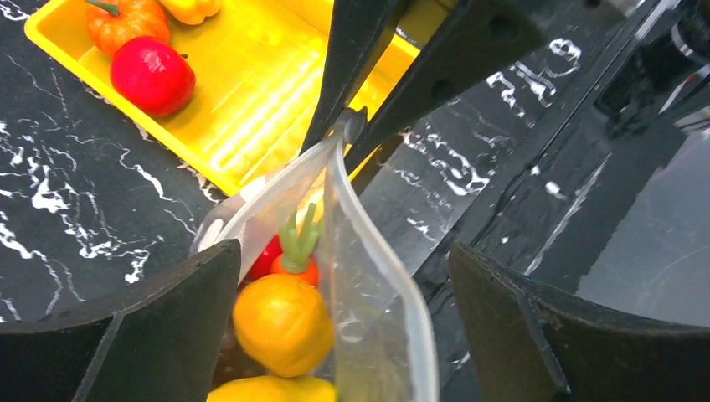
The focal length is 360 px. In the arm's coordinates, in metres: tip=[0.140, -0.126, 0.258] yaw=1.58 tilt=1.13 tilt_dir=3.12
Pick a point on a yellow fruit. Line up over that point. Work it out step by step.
Yellow fruit: pixel (282, 318)
Where the gripper would land: (331, 277)
Gap right in the picture ≈ -0.031 m
Gap up in the picture ≈ -0.033 m
Picture right, in the arm's axes = (cos(yaw), sin(yaw)) = (cos(1.58), sin(1.58)) = (-0.009, 1.000)
Picture up, in the arm's axes = (-sin(yaw), cos(yaw)) = (-1.000, -0.009)
Move = gap right × picture right + gap up × picture up = -0.031 × (-0.009, 1.000) + (-0.033) × (-1.000, -0.009) = (0.033, -0.031) m
Goal = tip + move = (0.140, -0.126) + (0.033, -0.031) = (0.173, -0.157) m
Length of the move = √(0.033² + (-0.031)²) = 0.045 m
Lined up before moving (within 0.02 m)? 0.045 ≥ 0.02, so no
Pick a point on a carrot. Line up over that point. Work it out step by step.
Carrot: pixel (294, 263)
Where the gripper would land: (331, 277)
Gap right in the picture ≈ -0.028 m
Gap up in the picture ≈ 0.003 m
Picture right, in the arm's axes = (cos(yaw), sin(yaw)) = (cos(1.58), sin(1.58)) = (-0.009, 1.000)
Picture up, in the arm's axes = (-sin(yaw), cos(yaw)) = (-1.000, -0.009)
Move = gap right × picture right + gap up × picture up = -0.028 × (-0.009, 1.000) + 0.003 × (-1.000, -0.009) = (-0.003, -0.028) m
Goal = tip + move = (0.140, -0.126) + (-0.003, -0.028) = (0.137, -0.154) m
Length of the move = √((-0.003)² + (-0.028)²) = 0.028 m
Lined up before moving (within 0.02 m)? 0.028 ≥ 0.02, so no
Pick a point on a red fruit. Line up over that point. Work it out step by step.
Red fruit: pixel (151, 71)
Where the gripper would land: (331, 277)
Gap right in the picture ≈ -0.183 m
Gap up in the picture ≈ 0.196 m
Picture right, in the arm's axes = (cos(yaw), sin(yaw)) = (cos(1.58), sin(1.58)) = (-0.009, 1.000)
Picture up, in the arm's axes = (-sin(yaw), cos(yaw)) = (-1.000, -0.009)
Move = gap right × picture right + gap up × picture up = -0.183 × (-0.009, 1.000) + 0.196 × (-1.000, -0.009) = (-0.194, -0.185) m
Goal = tip + move = (0.140, -0.126) + (-0.194, -0.185) = (-0.054, -0.311) m
Length of the move = √((-0.194)² + (-0.185)²) = 0.268 m
Lined up before moving (within 0.02 m)? 0.268 ≥ 0.02, so no
